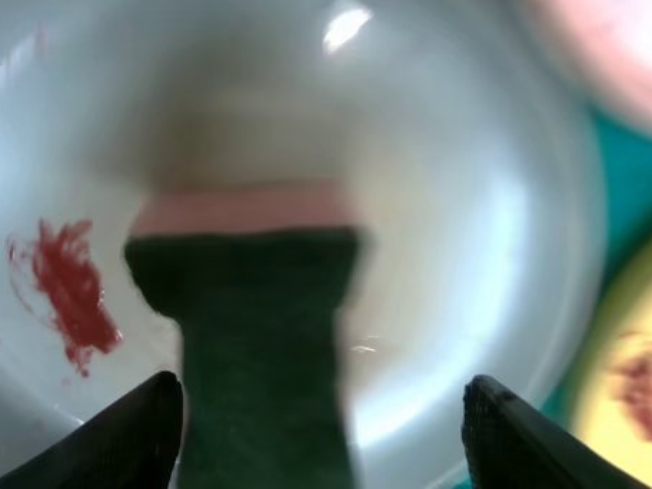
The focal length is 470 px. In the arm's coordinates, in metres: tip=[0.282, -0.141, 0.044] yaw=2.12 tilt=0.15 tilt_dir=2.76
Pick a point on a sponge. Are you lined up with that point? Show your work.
Sponge: pixel (258, 348)
Going straight down, the gripper lands at: (310, 351)
Gap right in the picture ≈ -0.013 m
Gap up in the picture ≈ 0.002 m
Picture right, in the arm's axes = (cos(yaw), sin(yaw)) = (cos(2.12), sin(2.12)) = (-0.522, 0.853)
Picture up, in the arm's axes = (-sin(yaw), cos(yaw)) = (-0.853, -0.522)
Move = gap right * picture right + gap up * picture up = -0.013 * (-0.522, 0.853) + 0.002 * (-0.853, -0.522) = (0.005, -0.012) m
Goal = tip + move = (0.282, -0.141) + (0.005, -0.012) = (0.287, -0.153) m
Length of the move = sqrt(0.005^2 + (-0.012)^2) = 0.013 m
Lined up (within 0.02 m)? 0.013 < 0.02, so yes
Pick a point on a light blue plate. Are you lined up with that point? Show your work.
Light blue plate: pixel (465, 232)
Going straight down, the gripper lands at: (310, 351)
Gap right in the picture ≈ 0.049 m
Gap up in the picture ≈ 0.016 m
Picture right, in the arm's axes = (cos(yaw), sin(yaw)) = (cos(2.12), sin(2.12)) = (-0.522, 0.853)
Picture up, in the arm's axes = (-sin(yaw), cos(yaw)) = (-0.853, -0.522)
Move = gap right * picture right + gap up * picture up = 0.049 * (-0.522, 0.853) + 0.016 * (-0.853, -0.522) = (-0.039, 0.033) m
Goal = tip + move = (0.282, -0.141) + (-0.039, 0.033) = (0.243, -0.108) m
Length of the move = sqrt((-0.039)^2 + 0.033^2) = 0.051 m
Lined up (within 0.02 m)? 0.051 >= 0.02, so no
